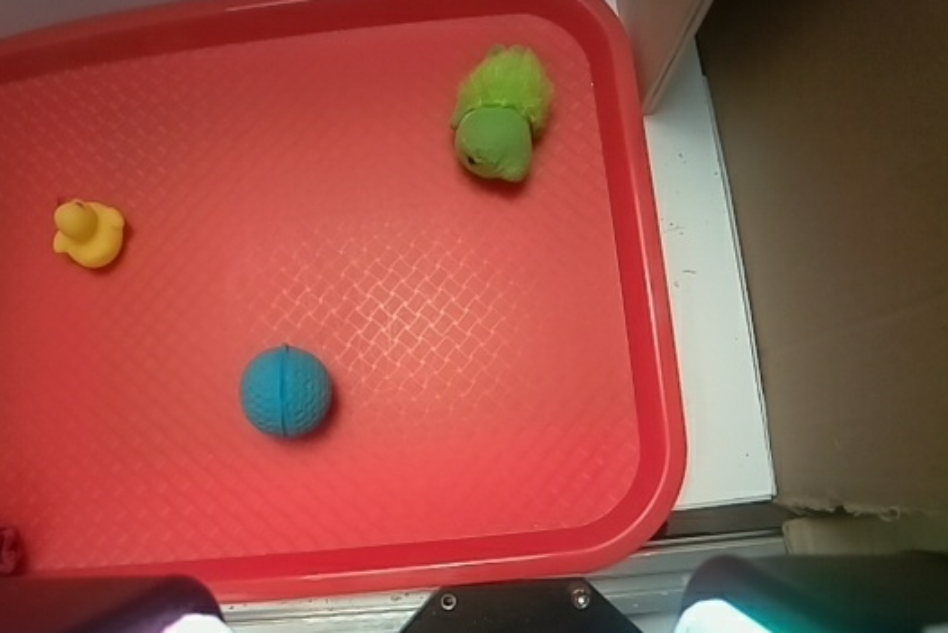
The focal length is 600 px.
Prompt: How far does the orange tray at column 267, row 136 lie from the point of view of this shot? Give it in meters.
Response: ~0.306 m.

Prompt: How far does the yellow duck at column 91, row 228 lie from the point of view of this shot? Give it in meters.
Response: ~0.290 m.

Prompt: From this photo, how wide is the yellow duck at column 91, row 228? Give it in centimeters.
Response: ~2.9 cm.

